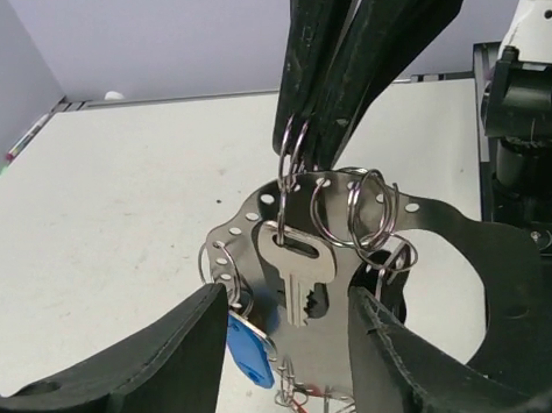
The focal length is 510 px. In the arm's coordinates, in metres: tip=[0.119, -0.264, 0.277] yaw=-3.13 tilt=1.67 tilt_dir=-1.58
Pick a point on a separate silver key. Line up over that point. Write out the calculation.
Separate silver key: pixel (304, 271)
Spot straight below the gripper: (303, 343)
Offset right in the image ≈ 0.006 m
Offset up in the image ≈ 0.007 m
Image right, in the arm's axes = (cos(yaw), sin(yaw)) = (cos(-3.13), sin(-3.13)) = (-1.000, -0.012)
Image up, in the arm's axes = (-sin(yaw), cos(yaw)) = (0.012, -1.000)
Move = offset right * image right + offset up * image up = 0.006 * (-1.000, -0.012) + 0.007 * (0.012, -1.000) = (-0.006, -0.007) m
New position = tip + move = (0.119, -0.264) + (-0.006, -0.007) = (0.113, -0.271) m
Length of the move = sqrt((-0.006)^2 + (-0.007)^2) = 0.009 m
Lined up before moving (within 0.02 m)? 0.009 < 0.02, so yes
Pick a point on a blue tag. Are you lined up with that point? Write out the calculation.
Blue tag: pixel (239, 344)
Spot straight below the gripper: (303, 343)
Offset right in the image ≈ -0.025 m
Offset up in the image ≈ 0.007 m
Image right, in the arm's axes = (cos(yaw), sin(yaw)) = (cos(-3.13), sin(-3.13)) = (-1.000, -0.012)
Image up, in the arm's axes = (-sin(yaw), cos(yaw)) = (0.012, -1.000)
Move = offset right * image right + offset up * image up = -0.025 * (-1.000, -0.012) + 0.007 * (0.012, -1.000) = (0.025, -0.007) m
New position = tip + move = (0.119, -0.264) + (0.025, -0.007) = (0.144, -0.271) m
Length of the move = sqrt(0.025^2 + (-0.007)^2) = 0.026 m
Lined up (within 0.02 m)? 0.026 >= 0.02, so no
